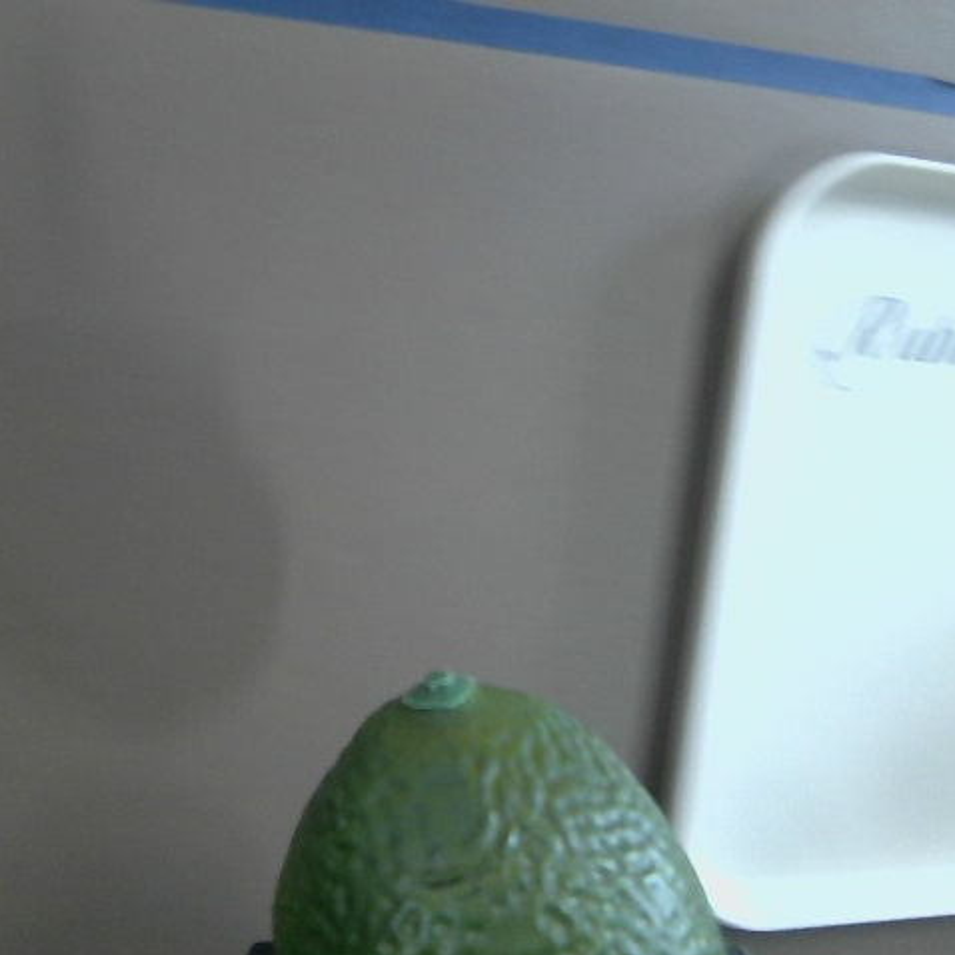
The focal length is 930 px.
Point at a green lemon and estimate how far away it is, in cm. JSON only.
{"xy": [474, 828], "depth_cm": 11.9}
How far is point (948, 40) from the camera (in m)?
0.27
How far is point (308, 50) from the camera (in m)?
0.23
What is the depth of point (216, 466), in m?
0.23
